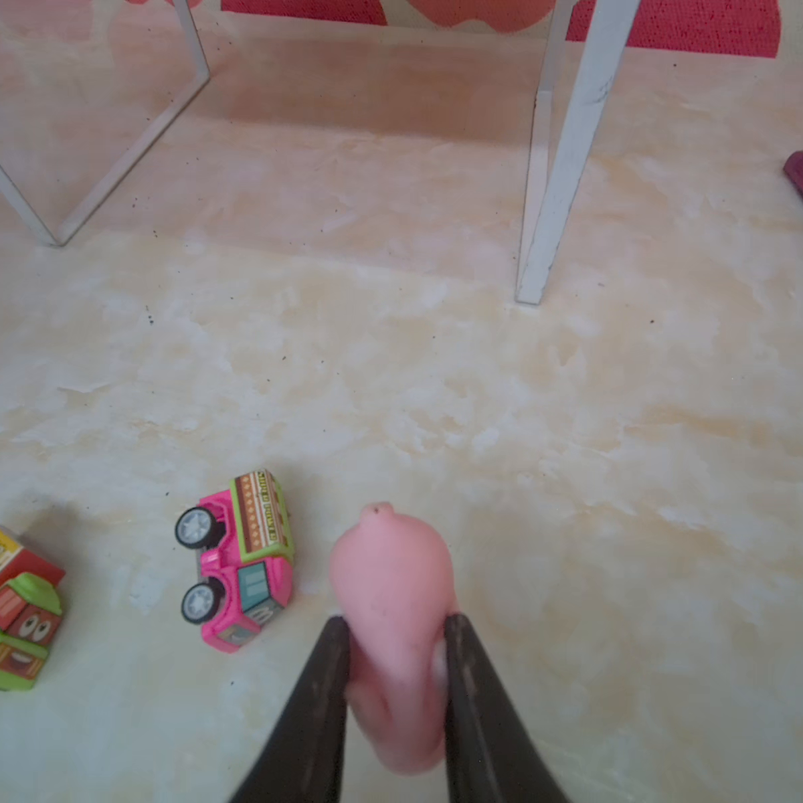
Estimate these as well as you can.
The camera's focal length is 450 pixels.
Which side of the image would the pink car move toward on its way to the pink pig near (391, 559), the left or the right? right
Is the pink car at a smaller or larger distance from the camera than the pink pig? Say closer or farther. farther
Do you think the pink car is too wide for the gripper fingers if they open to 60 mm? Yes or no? no
